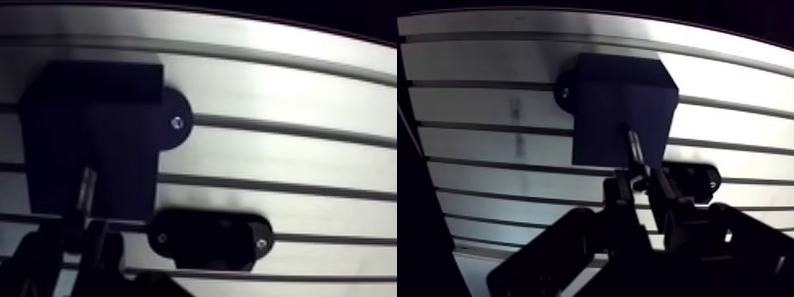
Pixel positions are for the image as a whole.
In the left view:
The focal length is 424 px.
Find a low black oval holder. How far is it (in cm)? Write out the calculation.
Location: (209, 240)
Edges: (148, 235), (274, 244)
Size in the image = sqrt((274 - 148)^2 + (244 - 235)^2) = 126 px
Real size: about 10.5 cm
Depth = focal length * real size / size in the image = 424 * 10.5 / 126 = 35.3 cm
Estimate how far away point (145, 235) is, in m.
0.35
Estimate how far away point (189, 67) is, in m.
0.27
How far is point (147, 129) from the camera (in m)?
0.21
